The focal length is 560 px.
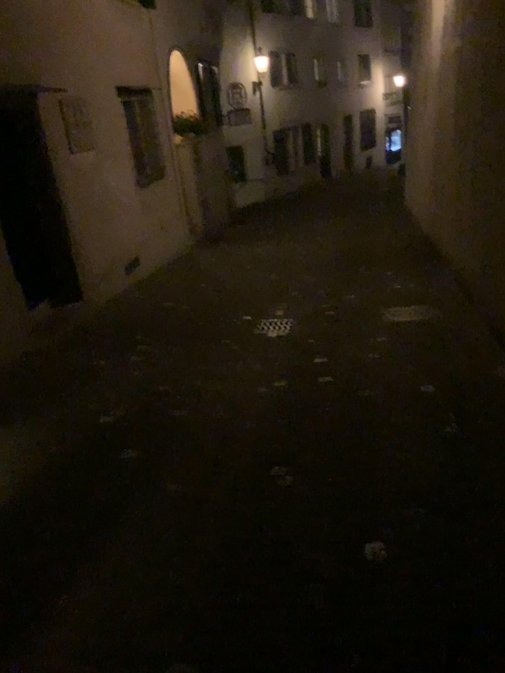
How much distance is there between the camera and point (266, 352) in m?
4.55

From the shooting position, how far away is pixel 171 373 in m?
4.28

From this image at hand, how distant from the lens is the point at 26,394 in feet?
13.2

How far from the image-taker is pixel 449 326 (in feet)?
14.7

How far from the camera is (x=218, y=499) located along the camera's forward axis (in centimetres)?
261

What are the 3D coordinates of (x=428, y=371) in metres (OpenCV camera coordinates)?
(1.20, 0.28, 3.78)

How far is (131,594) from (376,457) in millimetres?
1323

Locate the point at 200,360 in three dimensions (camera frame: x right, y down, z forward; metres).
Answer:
(-0.42, 0.25, 4.53)

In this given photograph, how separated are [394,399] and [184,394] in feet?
4.68

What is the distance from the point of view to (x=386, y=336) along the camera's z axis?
448 centimetres

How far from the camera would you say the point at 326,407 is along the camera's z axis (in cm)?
345

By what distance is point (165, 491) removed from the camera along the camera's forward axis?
8.91ft

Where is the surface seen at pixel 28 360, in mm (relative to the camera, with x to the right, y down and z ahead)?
(-1933, 270, 4844)

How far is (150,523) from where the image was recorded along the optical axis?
8.13 ft
